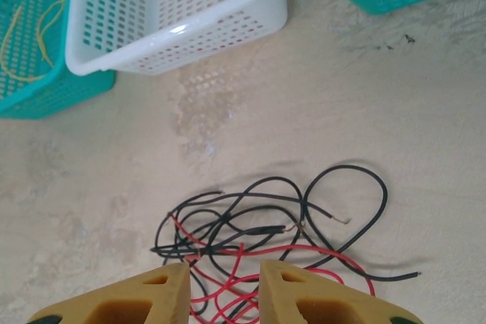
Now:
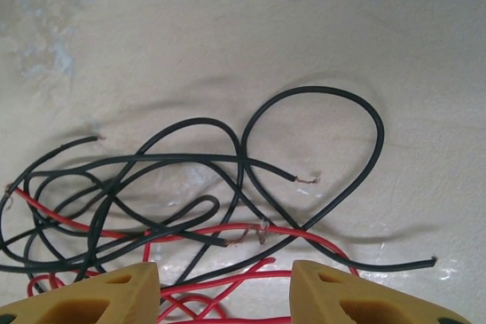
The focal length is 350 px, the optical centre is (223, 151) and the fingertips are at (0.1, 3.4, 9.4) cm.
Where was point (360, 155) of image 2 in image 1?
[375, 209]
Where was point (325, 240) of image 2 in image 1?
[350, 259]
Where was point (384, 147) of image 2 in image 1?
[389, 203]
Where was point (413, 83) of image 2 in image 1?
[407, 167]
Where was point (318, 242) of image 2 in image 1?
[345, 260]
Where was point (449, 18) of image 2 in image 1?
[425, 131]
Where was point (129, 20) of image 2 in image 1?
[248, 129]
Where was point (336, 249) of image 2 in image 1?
[356, 266]
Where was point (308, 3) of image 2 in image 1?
[345, 122]
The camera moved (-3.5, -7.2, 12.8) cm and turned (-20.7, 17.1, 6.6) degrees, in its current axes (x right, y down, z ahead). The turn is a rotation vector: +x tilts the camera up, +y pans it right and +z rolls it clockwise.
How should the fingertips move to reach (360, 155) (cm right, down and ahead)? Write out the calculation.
Same point in image 1: (375, 209)
Lens distortion: small
Without the rotation = (375, 209) rotated by (20.7, -17.1, -6.6) degrees = (261, 70)
Disparity in x = 261 - 360 = -99 px
Pixels from centre = 261 - 223 = 38 px
Depth = (focal length * move right - pixels from centre * move ahead) / disparity = (350 * (-3.5) - 38 * 12.8) / (-99) = (-1225 - 486.4) / (-99) = -1711.4 / (-99) = 17.3 cm
Right of the camera = (x - centre x) * depth / focal length = (360 - 223) * 17.3 / 350 = 6.8 cm
Down from the camera = (y - centre y) * depth / focal length = (155 - 151) * 17.3 / 350 = 0.2 cm
Offset = (right, down, depth) - fingertips = (6.8, 0.2, 17.3) - (0.1, 3.4, 9.4) = (6.7, -3.2, 7.9) cm
Between the fingers? no
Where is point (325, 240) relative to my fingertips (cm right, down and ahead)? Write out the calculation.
Same point in image 1: (350, 259)
Lens distortion: small
Without the rotation = (350, 259) rotated by (20.7, -17.1, -6.6) degrees = (241, 118)
Disparity in y = 118 - 240 = -122 px
Pixels from centre = 118 - 151 = -33 px
Depth = (focal length * move down - pixels from centre * move ahead) / disparity = (350 * (-7.2) - (-33) * 12.8) / (-122) = (-2520 - (-422.4)) / (-122) = -2097.6 / (-122) = 17.2 cm
Right of the camera = (x - centre x) * depth / focal length = (325 - 223) * 17.2 / 350 = 5.0 cm
Down from the camera = (y - centre y) * depth / focal length = (240 - 151) * 17.2 / 350 = 4.4 cm
Offset = (right, down, depth) - fingertips = (5.0, 4.4, 17.2) - (0.1, 3.4, 9.4) = (4.9, 1.0, 7.8) cm
Between the fingers? no
